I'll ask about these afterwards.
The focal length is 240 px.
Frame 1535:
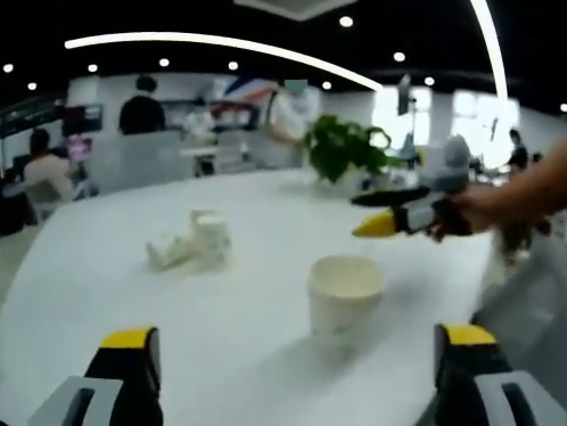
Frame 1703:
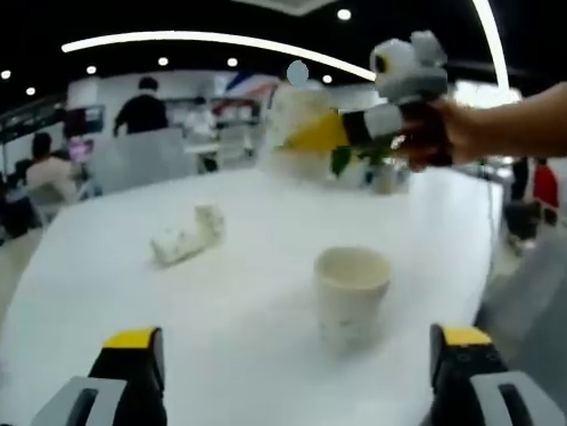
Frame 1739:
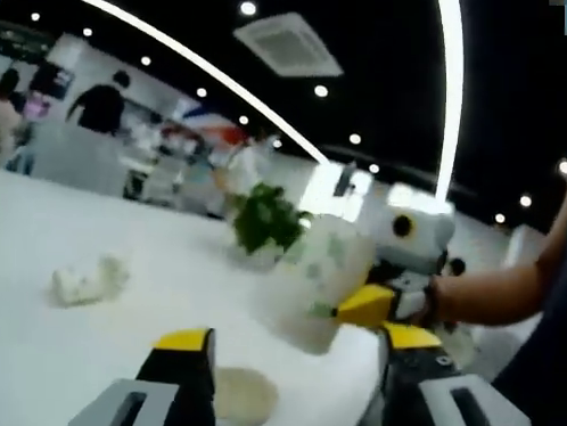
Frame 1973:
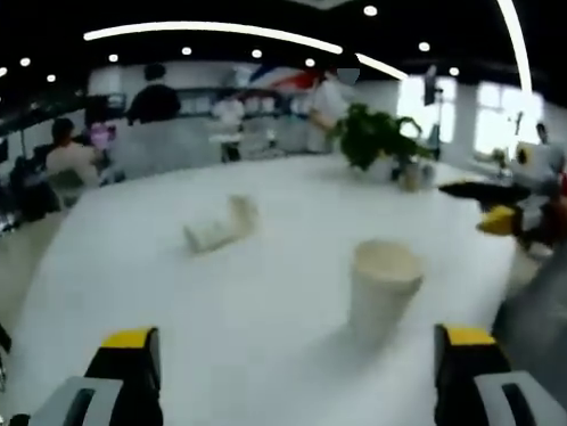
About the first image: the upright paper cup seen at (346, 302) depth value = 18 cm
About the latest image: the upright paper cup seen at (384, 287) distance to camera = 18 cm
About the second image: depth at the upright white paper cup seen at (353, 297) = 18 cm
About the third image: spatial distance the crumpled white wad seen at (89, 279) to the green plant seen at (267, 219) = 59 cm
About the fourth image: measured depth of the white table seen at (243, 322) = 26 cm
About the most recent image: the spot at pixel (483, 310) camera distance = 24 cm
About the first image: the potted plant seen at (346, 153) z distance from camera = 80 cm
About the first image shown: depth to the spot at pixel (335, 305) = 19 cm
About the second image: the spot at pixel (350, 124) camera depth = 19 cm
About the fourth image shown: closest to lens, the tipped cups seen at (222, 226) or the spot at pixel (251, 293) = the spot at pixel (251, 293)
